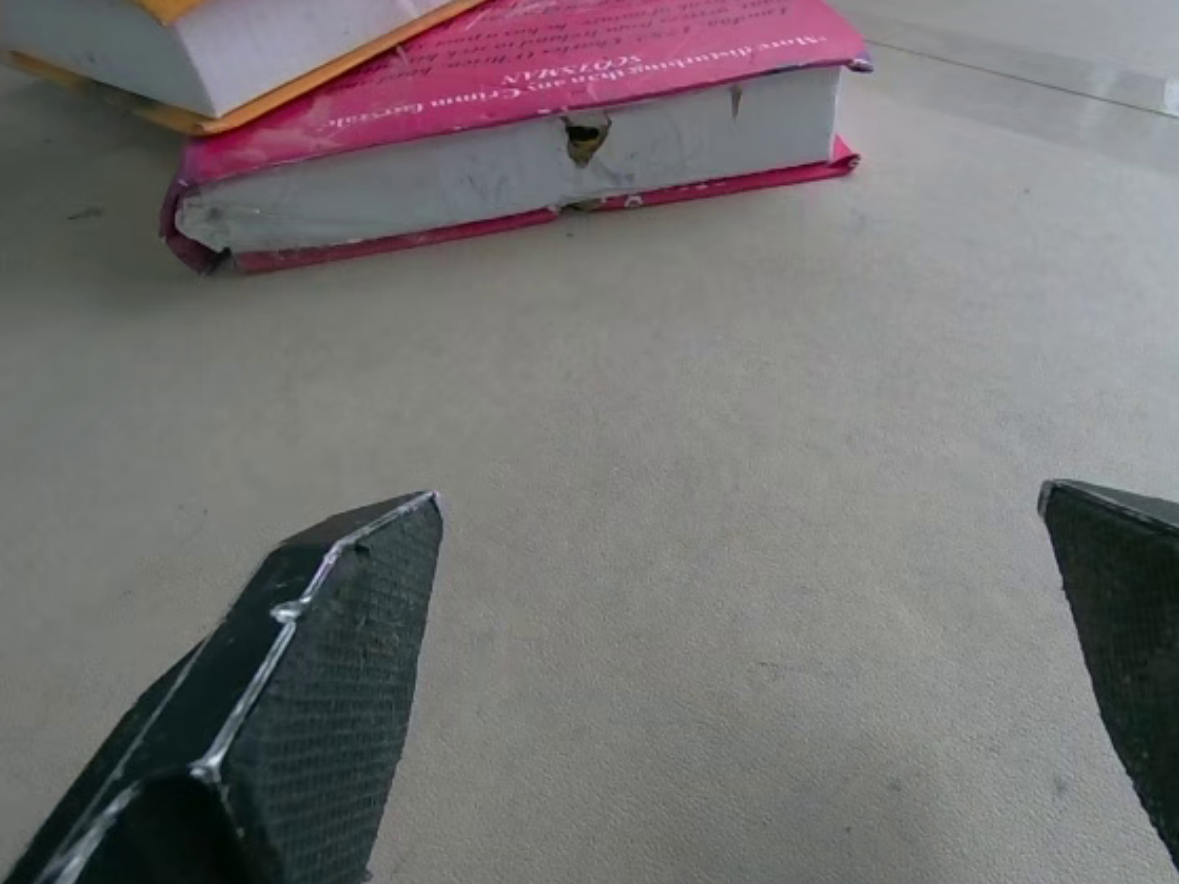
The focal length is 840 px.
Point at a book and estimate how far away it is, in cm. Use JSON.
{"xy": [663, 68], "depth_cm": 19.5}
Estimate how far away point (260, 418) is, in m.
0.157
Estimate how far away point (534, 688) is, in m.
0.116
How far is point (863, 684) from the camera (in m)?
0.114
